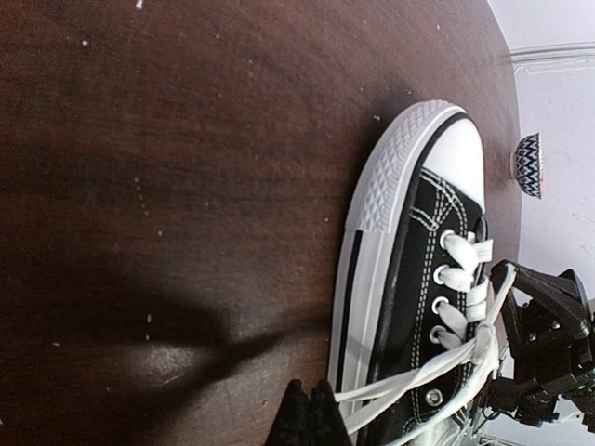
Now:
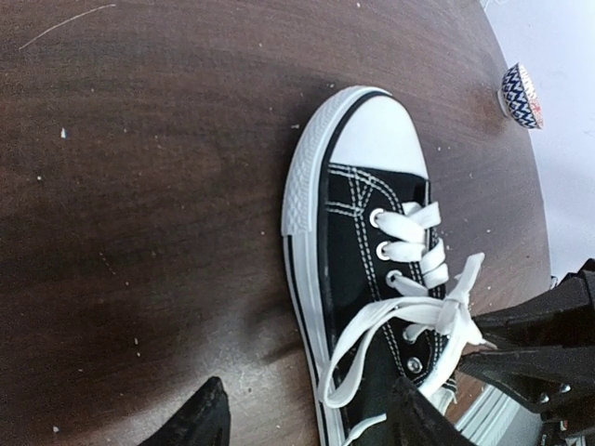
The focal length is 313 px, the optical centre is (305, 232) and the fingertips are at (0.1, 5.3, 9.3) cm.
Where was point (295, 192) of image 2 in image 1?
[378, 186]
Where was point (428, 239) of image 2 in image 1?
[478, 273]
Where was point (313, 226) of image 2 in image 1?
[393, 228]
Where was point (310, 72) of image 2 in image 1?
[397, 70]
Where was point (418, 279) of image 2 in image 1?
[462, 310]
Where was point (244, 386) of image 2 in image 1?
[259, 398]
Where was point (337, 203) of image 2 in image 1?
[421, 211]
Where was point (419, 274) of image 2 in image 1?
[464, 306]
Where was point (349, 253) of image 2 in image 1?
[416, 267]
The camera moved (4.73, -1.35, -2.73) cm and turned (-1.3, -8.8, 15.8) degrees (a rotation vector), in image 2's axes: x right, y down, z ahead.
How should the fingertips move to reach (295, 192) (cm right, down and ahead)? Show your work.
In image 1: (378, 186)
Lens distortion: small
With the camera's turn undone = (378, 186) rotated by (1.3, 8.8, -15.8) degrees = (413, 151)
Parallax in x = 413 - 295 = 118 px
Pixels from centre = 413 - 305 = 108 px
Depth = (focal length × move right - pixels from centre × move ahead) / parallax = (313 × 4.73 - 108 × (-2.73)) / 118 = (1480.49 - (-294.84)) / 118 = 1775.33 / 118 = 15.0 cm
Right of the camera = (x - centre x) × depth / focal length = (295 - 305) × 15.0 / 313 = -0.5 cm
Down from the camera = (y - centre y) × depth / focal length = (192 - 232) × 15.0 / 313 = -1.9 cm
From the fingertips = (right, down, depth) - fingertips = (-0.5, -1.9, 15.0) - (0.1, 5.3, 9.3) = (-0.6, -7.2, 5.7) cm
Is that point where the fingertips would close? no
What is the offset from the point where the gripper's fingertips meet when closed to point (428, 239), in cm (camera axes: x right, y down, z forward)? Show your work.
In image 1: (478, 273)
Lens distortion: too large to triangulate
Depth ≈ 15.3 cm
Right of the camera ≈ 6.3 cm
Down from the camera ≈ 0.3 cm
From the fingertips = (right, down, depth) - fingertips = (6.3, 0.3, 15.3) - (0.1, 5.3, 9.3) = (6.2, -5.0, 6.0) cm
Is that point where the fingertips would close? no
